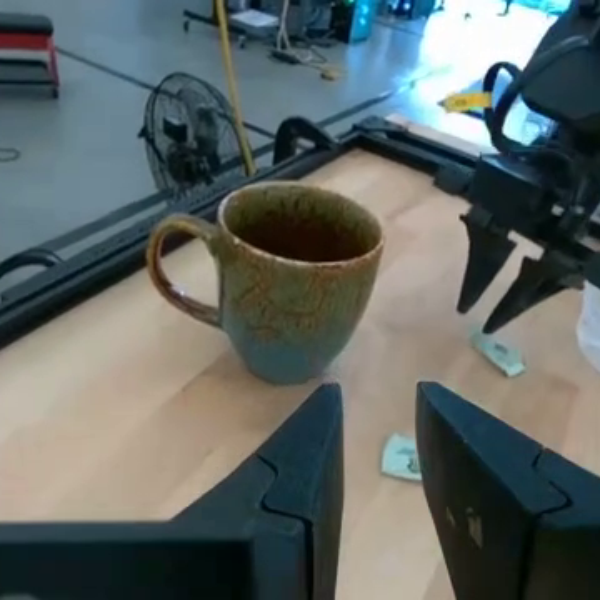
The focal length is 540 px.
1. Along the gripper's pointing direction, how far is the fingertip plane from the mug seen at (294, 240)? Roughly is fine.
Approx. 280 mm.
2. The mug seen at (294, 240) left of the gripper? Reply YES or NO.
YES
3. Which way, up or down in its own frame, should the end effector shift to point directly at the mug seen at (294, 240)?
Down.
